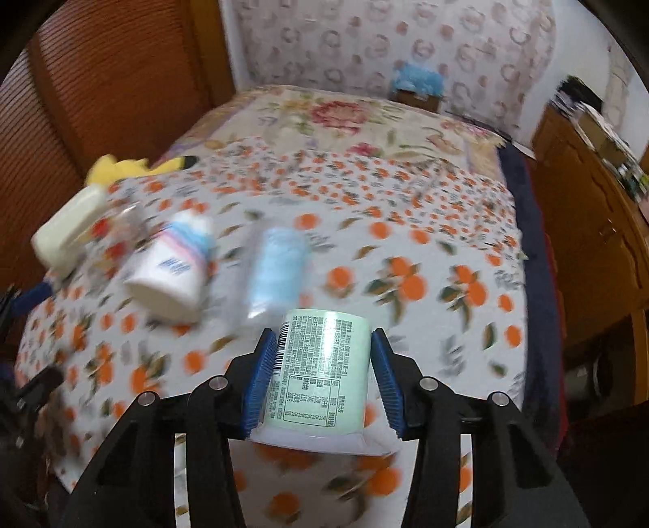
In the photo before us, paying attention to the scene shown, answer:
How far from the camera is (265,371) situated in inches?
3.64

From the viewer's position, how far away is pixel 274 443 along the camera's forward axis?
83 millimetres

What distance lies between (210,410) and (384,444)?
145 millimetres

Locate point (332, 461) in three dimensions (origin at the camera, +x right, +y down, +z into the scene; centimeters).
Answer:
(0.6, 13.6, 14.4)

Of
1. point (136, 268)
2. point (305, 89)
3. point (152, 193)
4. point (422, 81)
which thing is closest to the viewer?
point (136, 268)

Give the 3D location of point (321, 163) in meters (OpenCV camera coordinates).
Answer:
(-0.004, -0.339, 0.718)

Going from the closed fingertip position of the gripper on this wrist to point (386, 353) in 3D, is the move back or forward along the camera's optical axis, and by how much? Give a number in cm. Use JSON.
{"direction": "back", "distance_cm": 3.2}

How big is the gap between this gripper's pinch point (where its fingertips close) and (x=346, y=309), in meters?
0.078

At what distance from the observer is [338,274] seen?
22.1cm

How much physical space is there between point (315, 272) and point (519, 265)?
0.635 metres

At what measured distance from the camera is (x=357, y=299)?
0.684ft

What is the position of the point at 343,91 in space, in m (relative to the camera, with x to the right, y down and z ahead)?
(0.162, -1.435, 1.574)

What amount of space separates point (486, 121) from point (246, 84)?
2.003 meters

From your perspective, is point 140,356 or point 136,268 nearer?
point 136,268

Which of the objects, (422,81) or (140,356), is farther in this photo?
(422,81)

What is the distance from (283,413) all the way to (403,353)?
12.3 centimetres

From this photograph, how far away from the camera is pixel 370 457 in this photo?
0.472ft

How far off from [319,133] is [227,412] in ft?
3.131

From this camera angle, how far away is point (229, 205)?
10.67 inches

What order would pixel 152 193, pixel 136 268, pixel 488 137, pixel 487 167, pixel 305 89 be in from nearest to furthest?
pixel 136 268, pixel 152 193, pixel 487 167, pixel 488 137, pixel 305 89

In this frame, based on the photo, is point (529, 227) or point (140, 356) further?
point (529, 227)

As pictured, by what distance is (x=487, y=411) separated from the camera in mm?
61

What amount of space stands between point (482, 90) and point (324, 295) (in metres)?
1.943

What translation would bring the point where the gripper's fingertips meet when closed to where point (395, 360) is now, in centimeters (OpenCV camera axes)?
(2.8, -0.2, -3.7)

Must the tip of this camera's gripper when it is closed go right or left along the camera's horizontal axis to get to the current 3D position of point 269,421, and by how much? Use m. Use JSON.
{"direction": "left", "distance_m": 0.023}

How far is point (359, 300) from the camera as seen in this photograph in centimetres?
20.8

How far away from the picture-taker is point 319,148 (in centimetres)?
77.4
